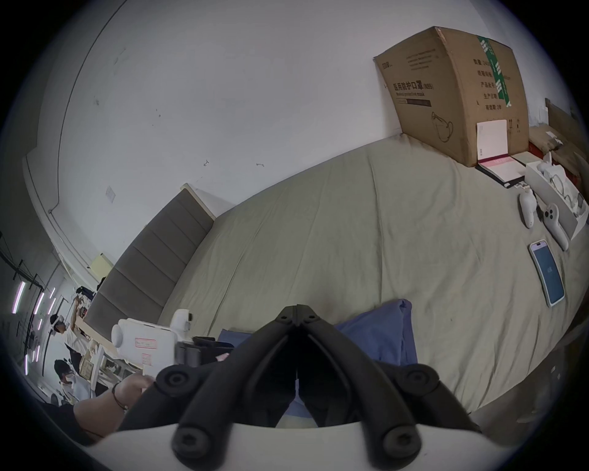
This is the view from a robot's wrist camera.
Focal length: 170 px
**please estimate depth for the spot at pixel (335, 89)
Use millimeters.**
731

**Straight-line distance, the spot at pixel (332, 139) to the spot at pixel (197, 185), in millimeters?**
1029

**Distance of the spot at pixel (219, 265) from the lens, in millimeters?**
706

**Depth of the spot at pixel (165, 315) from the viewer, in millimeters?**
656

